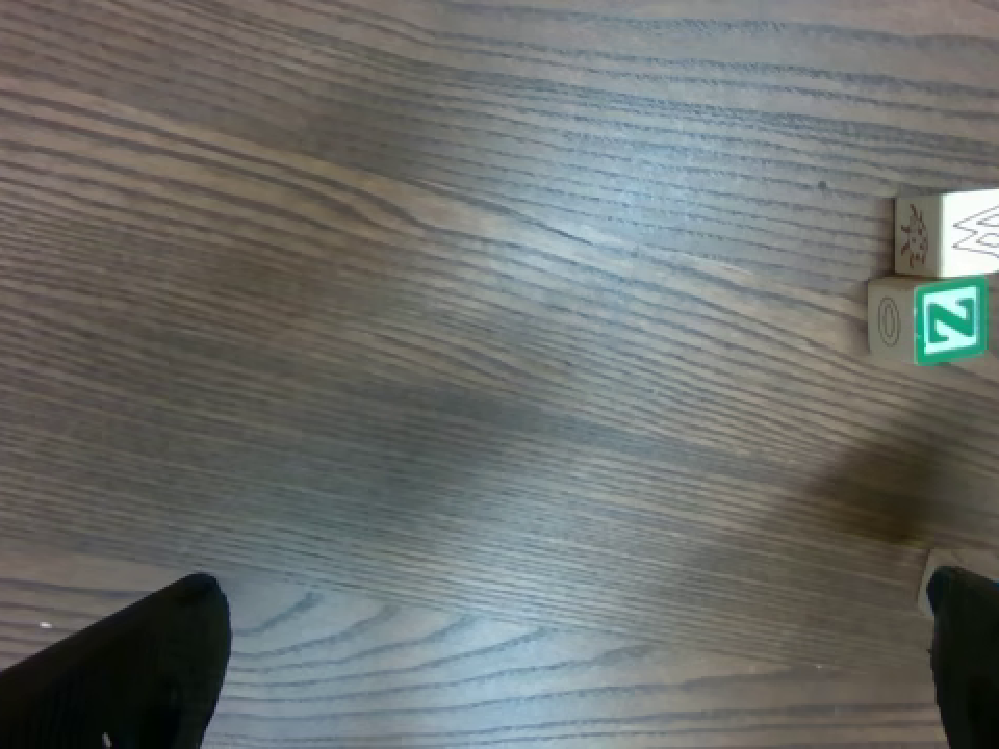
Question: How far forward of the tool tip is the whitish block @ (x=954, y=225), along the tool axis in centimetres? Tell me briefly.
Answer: Around 17.0 centimetres to go.

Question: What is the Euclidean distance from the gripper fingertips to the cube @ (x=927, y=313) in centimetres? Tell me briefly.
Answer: The gap is 20.9 centimetres.

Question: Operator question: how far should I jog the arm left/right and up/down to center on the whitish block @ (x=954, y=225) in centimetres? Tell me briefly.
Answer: That's 13.8 centimetres right and 1.5 centimetres up.

